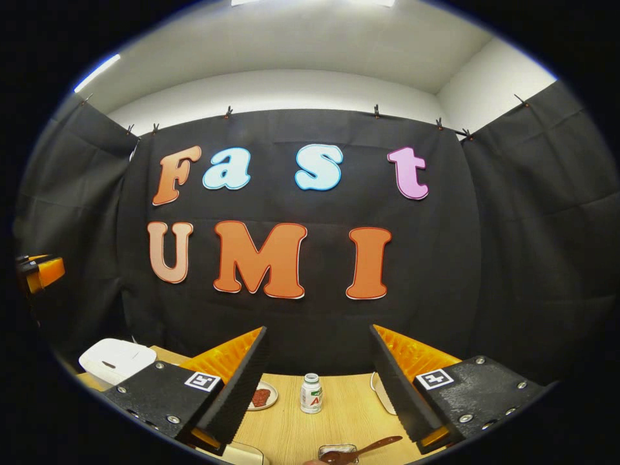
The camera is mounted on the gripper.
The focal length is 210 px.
> Is the white bottle @ 310,392 nearer the camera than the surface at 276,155 is? Write 1 for yes and 0 for no.
1
> depth from camera for the surface at 262,147
Measure in inches. Tell me briefly.
Roughly 31.7 inches from the viewpoint.
> which is deeper the surface at 389,323 or the surface at 407,132
Answer in a sentence.
My answer is the surface at 407,132.
> From where this photo was taken, how far away is the surface at 357,336? Measure in inches. Tell me briefly.
Approximately 27.0 inches.
